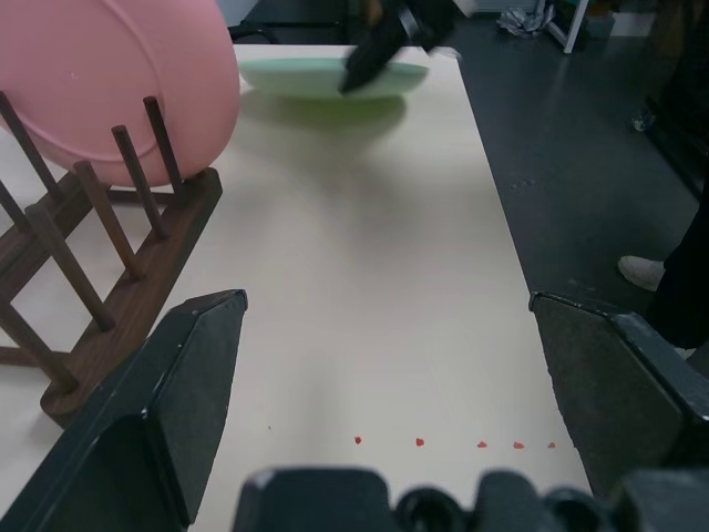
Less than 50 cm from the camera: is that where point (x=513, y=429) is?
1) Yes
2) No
1
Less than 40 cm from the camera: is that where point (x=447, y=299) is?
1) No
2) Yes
2
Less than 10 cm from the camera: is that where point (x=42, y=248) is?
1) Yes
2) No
2
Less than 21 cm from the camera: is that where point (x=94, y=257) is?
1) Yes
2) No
2
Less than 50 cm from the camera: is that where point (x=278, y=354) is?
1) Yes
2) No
1
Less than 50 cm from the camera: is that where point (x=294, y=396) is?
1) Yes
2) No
1
